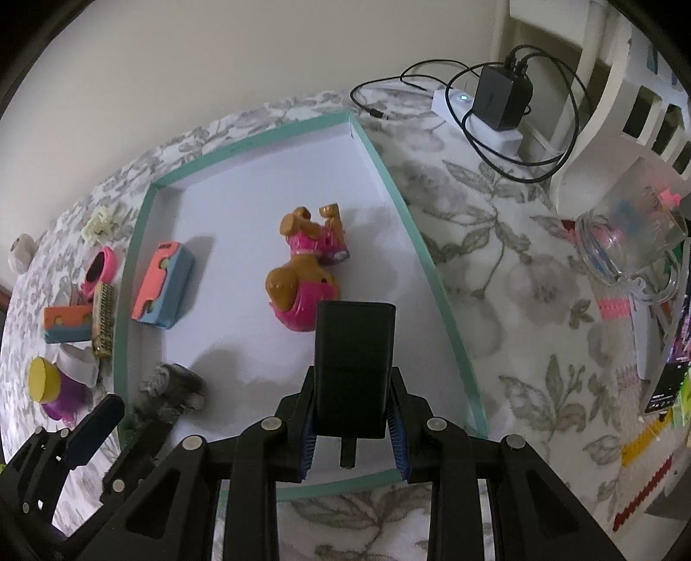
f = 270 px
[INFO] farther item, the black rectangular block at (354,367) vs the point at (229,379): The point at (229,379)
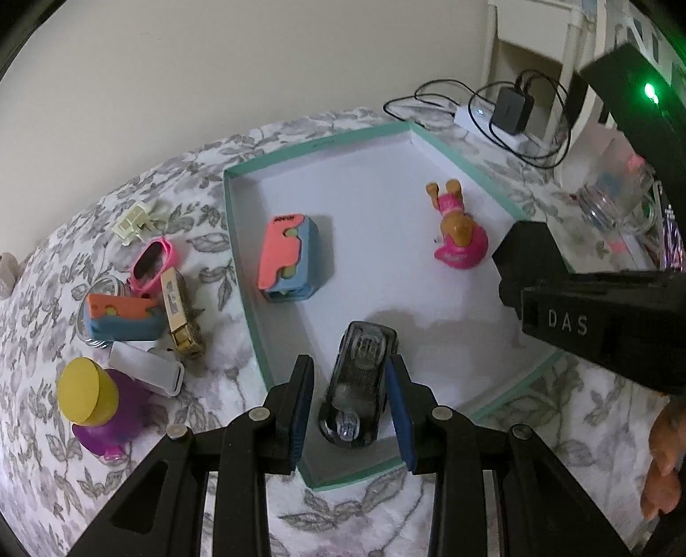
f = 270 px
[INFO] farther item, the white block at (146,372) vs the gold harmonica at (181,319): The gold harmonica
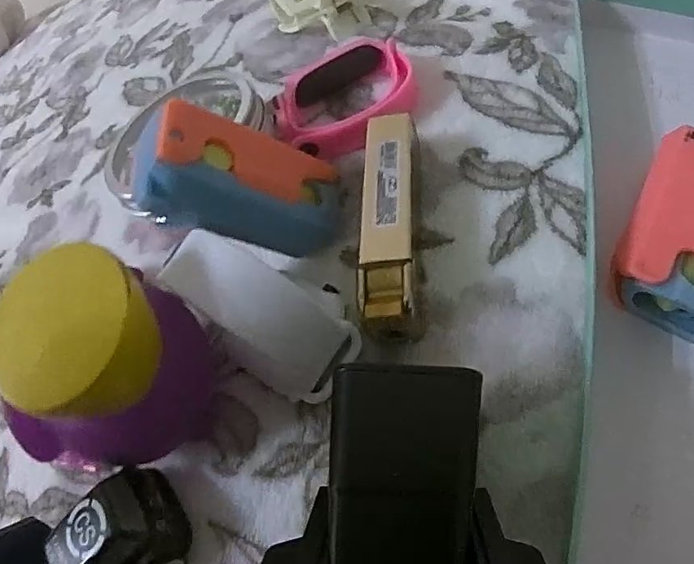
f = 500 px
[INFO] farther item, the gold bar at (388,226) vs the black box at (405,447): The gold bar
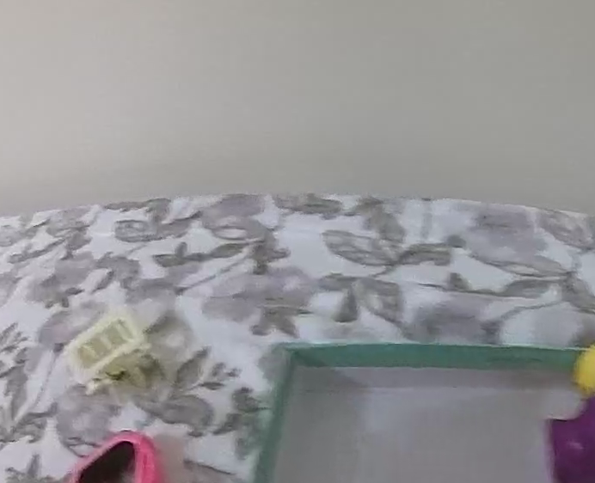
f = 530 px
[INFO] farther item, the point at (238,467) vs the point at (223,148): The point at (223,148)
